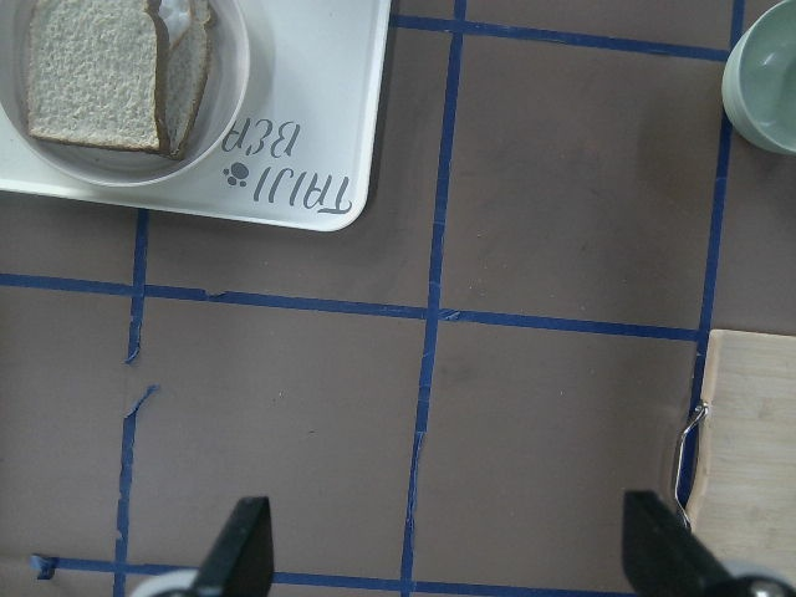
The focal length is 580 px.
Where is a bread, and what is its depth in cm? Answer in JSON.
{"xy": [97, 50], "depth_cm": 42.9}
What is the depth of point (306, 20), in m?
0.468
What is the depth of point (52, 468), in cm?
48.0
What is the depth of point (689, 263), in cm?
49.5
